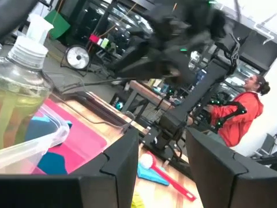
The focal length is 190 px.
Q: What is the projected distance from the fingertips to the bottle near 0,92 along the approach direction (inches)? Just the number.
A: 2.3
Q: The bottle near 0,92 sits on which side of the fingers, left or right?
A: left
